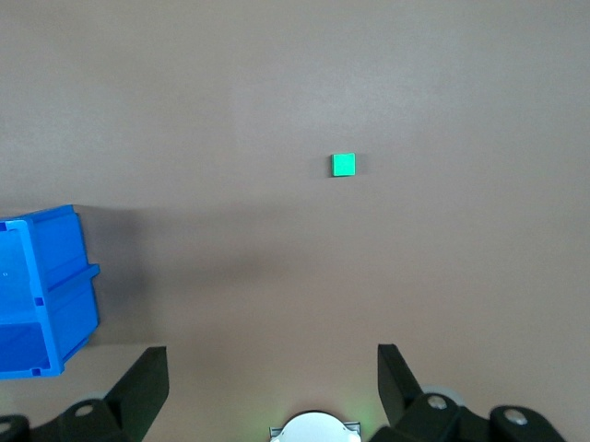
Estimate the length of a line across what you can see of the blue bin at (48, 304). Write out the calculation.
Real size ≈ 26.1 cm
Edges: (49, 209), (49, 376)
Apparent size = 376 - 209 = 167 px
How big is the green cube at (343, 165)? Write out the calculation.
Real size ≈ 3.8 cm
Edges: (343, 153), (343, 176)
Apparent size = 176 - 153 = 23 px
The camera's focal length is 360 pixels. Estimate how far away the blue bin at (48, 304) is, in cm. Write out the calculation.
Depth = focal length × real size / apparent size = 360 × 26.1 / 167 = 56.3 cm
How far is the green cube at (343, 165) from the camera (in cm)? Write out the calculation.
Depth = focal length × real size / apparent size = 360 × 3.8 / 23 = 59.5 cm
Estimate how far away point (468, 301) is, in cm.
67.4
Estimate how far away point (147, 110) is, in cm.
61.1
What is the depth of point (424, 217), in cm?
64.3
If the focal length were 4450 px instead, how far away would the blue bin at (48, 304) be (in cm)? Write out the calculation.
Depth = focal length × real size / apparent size = 4450 × 26.1 / 167 = 695.5 cm
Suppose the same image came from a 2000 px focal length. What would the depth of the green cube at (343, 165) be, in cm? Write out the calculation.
Depth = focal length × real size / apparent size = 2000 × 3.8 / 23 = 330.4 cm
